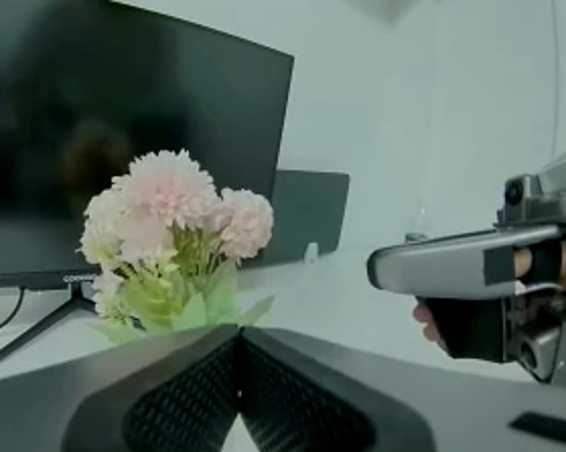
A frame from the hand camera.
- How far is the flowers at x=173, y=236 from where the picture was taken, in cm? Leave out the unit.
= 18.6
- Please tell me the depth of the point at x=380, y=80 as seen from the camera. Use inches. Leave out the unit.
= 38.8
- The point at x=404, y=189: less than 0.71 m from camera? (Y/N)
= N
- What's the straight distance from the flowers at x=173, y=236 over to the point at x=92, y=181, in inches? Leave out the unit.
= 8.8
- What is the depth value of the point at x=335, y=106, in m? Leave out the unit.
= 0.868
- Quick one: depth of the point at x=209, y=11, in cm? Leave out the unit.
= 55.4
